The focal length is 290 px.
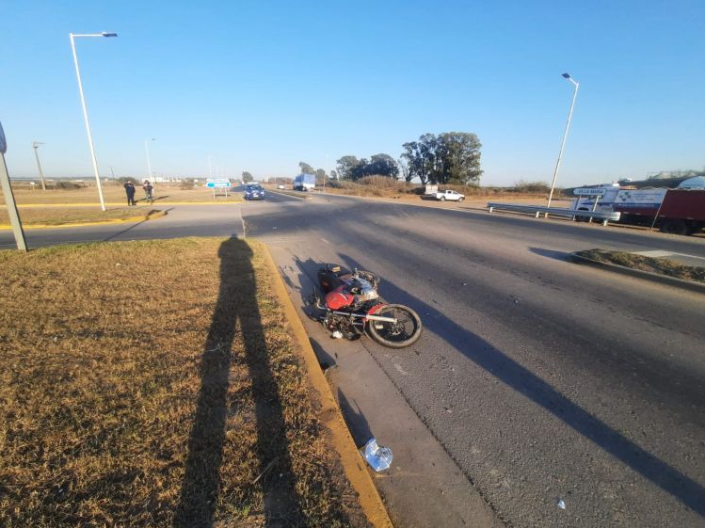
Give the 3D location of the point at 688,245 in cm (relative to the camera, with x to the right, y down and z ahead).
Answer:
(1437, -82, 1254)

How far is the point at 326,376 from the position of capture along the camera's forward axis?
369 centimetres

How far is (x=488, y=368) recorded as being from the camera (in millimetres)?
3879

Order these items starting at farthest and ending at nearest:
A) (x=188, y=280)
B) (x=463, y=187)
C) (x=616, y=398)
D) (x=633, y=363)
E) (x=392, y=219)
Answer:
(x=463, y=187), (x=392, y=219), (x=188, y=280), (x=633, y=363), (x=616, y=398)

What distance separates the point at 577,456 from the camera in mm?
2659

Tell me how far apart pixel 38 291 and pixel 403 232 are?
12.0 meters

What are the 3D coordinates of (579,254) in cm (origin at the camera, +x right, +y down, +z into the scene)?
(714, -31, 924)

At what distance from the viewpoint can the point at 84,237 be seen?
10.8 metres

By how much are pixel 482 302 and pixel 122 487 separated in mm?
5776

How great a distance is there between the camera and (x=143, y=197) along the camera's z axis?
32794 millimetres

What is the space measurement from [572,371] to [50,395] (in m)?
5.84

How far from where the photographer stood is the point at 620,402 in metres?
3.32

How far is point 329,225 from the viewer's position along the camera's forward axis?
15809 millimetres

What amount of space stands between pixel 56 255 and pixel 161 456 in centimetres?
785

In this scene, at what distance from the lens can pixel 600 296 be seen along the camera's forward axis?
20.9 feet

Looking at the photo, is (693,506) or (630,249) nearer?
(693,506)

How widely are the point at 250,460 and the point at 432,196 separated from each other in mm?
48860

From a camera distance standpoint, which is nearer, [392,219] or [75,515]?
[75,515]

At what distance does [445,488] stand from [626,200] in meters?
23.3

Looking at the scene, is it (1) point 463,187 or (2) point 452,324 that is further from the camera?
(1) point 463,187

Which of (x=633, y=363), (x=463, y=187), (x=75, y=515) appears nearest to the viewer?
(x=75, y=515)

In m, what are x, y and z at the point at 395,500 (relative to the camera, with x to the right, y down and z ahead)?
(0.33, 1.82, 2.29)

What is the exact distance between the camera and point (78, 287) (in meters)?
5.43
